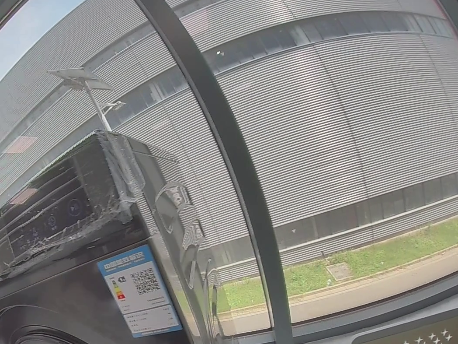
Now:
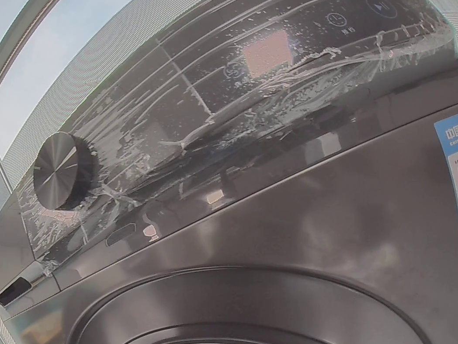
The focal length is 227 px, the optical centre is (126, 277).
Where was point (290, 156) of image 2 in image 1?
[40, 275]
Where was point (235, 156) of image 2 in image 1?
[25, 272]
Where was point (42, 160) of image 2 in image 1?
out of view
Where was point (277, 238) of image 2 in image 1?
[44, 300]
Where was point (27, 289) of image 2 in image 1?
out of view
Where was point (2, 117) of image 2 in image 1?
out of view
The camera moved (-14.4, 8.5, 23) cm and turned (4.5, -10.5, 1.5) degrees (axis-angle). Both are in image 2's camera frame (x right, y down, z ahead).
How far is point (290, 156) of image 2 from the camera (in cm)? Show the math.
Match in image 1: (40, 275)
Lens distortion: too large to triangulate
Estimated depth ≈ 9.1 cm
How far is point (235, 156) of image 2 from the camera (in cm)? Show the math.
Match in image 1: (25, 272)
Lens distortion: too large to triangulate
Estimated depth ≈ 10.4 cm
